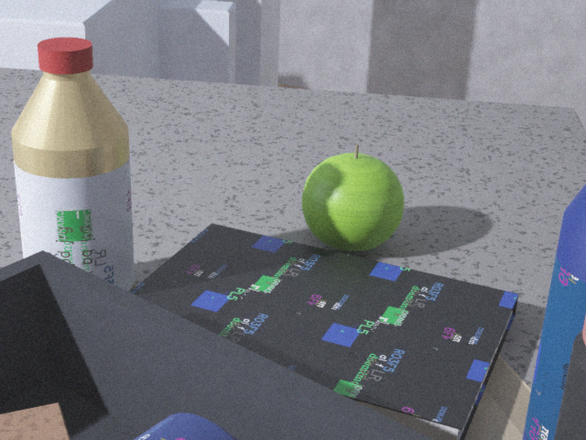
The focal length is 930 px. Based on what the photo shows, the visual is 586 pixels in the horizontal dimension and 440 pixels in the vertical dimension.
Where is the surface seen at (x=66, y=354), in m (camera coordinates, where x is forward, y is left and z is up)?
(0.498, 0.121, -0.071)

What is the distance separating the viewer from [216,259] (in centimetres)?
62.0

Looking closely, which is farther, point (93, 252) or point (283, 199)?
point (283, 199)

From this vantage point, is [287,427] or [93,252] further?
[93,252]

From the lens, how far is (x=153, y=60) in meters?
1.623

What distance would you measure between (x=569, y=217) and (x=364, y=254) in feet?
0.874

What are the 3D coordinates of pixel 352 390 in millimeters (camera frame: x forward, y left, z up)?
(496, -31, -90)

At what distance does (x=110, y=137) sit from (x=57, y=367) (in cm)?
13.1

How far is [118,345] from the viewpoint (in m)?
0.465

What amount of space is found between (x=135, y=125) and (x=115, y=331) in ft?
1.498

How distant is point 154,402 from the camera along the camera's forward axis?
0.462 metres

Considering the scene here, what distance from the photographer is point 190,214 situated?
2.363ft

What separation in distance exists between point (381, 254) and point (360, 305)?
0.105 metres

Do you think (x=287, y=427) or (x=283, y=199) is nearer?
(x=287, y=427)

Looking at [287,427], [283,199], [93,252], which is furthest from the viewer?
[283,199]

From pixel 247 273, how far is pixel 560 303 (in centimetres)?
23.6

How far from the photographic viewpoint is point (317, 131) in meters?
0.895

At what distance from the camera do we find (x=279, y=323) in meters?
0.553

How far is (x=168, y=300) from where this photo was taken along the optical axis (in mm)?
571

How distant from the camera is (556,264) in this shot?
0.429 m

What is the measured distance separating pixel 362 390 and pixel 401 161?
1.221ft

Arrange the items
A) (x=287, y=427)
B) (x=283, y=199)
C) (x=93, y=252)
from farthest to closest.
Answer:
(x=283, y=199)
(x=93, y=252)
(x=287, y=427)

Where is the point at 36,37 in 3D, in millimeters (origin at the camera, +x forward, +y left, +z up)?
(1244, 342, 243)
